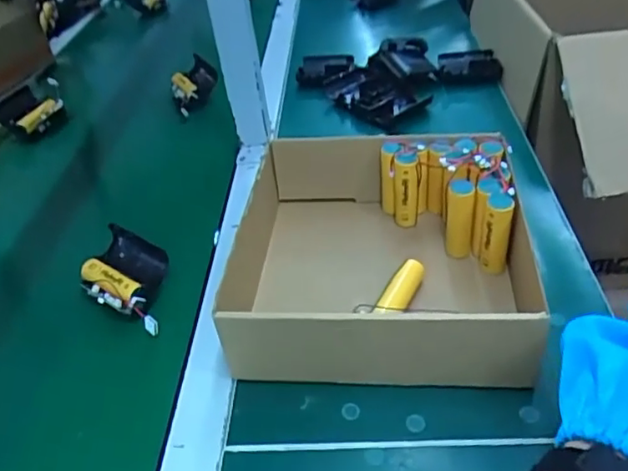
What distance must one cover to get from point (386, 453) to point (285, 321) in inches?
4.42

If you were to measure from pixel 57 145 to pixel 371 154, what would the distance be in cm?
55.9

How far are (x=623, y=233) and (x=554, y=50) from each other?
31.1 centimetres

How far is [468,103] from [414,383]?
0.47 meters

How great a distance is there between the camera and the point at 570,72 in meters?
0.60

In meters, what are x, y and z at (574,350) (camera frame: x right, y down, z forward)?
(0.154, 0.068, 0.345)

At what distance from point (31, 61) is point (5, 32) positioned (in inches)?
2.57

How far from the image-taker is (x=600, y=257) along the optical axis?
83.7cm

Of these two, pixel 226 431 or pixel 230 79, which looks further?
pixel 230 79

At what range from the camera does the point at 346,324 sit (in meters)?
0.39

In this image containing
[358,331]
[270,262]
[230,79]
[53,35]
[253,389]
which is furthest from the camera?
[53,35]

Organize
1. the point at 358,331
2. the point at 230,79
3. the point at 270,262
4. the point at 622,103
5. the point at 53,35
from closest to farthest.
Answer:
1. the point at 358,331
2. the point at 270,262
3. the point at 622,103
4. the point at 230,79
5. the point at 53,35

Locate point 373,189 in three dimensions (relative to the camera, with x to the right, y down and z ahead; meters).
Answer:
(0.061, -0.047, 0.595)

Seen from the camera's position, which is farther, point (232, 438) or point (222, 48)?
point (222, 48)

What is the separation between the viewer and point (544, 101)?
2.141 feet

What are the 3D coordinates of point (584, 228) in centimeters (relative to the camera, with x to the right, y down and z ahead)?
(37.1, -1.0, 79.9)

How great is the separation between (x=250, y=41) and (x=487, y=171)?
1.010 feet

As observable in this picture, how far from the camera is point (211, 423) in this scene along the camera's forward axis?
419 mm

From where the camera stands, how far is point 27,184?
2.943 feet

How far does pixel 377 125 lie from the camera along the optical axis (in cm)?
74.2

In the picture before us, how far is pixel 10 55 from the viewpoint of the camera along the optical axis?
106.2 centimetres

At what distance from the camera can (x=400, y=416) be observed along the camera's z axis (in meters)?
0.41

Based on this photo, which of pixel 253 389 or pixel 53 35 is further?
pixel 53 35
